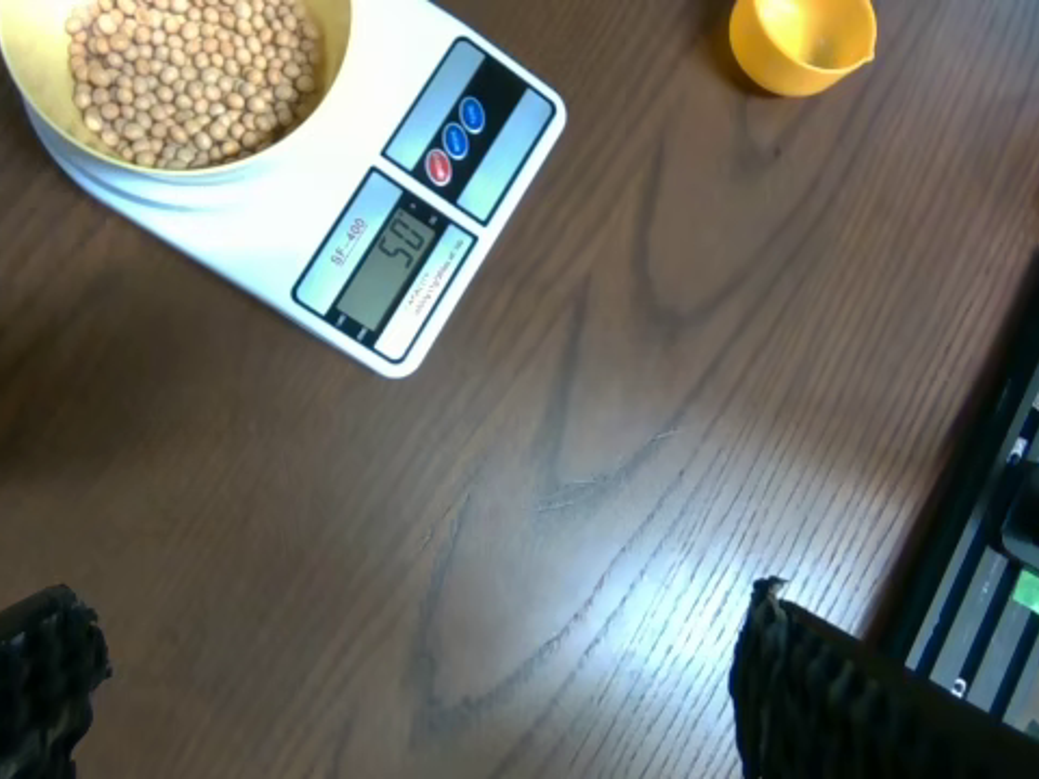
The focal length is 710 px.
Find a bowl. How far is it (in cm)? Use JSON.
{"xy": [31, 33], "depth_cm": 23.8}
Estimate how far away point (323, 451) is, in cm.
31.0
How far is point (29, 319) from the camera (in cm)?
30.2
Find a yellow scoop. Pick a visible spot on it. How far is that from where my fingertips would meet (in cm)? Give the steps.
Where the fingertips would meet: at (416, 639), depth ≈ 9.5 cm
Yellow scoop: at (799, 40), depth ≈ 33.8 cm
Forward = object depth - fingertip depth = 33.8 - 9.5 = 24.3 cm
Right of the fingertips ≈ 18.3 cm
Down from the fingertips ≈ -20.4 cm
Straight-line distance = √(forward² + right² + down²) = √(24.3² + 18.3² + (-20.4)²) = 36.6 cm
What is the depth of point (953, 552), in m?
0.317
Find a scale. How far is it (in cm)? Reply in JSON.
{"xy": [347, 230], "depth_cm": 29.8}
